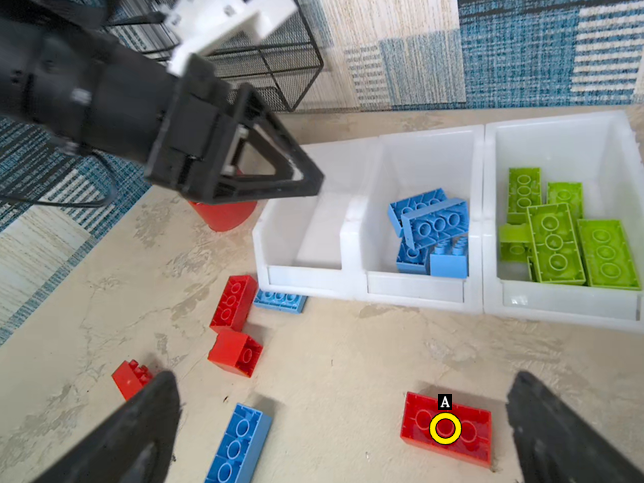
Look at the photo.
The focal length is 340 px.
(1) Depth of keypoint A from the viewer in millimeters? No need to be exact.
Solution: Somewhere near 260 mm.
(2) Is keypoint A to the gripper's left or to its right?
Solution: Right, that's it.
